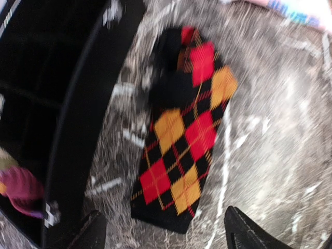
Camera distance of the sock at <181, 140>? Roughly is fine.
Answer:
approximately 19 cm
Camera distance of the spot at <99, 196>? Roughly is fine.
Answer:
approximately 21 cm
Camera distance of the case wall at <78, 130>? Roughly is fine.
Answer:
approximately 17 cm
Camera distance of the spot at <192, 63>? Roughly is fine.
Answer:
approximately 18 cm
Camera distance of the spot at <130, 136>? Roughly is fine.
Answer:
approximately 21 cm
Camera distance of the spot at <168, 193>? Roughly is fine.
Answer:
approximately 19 cm
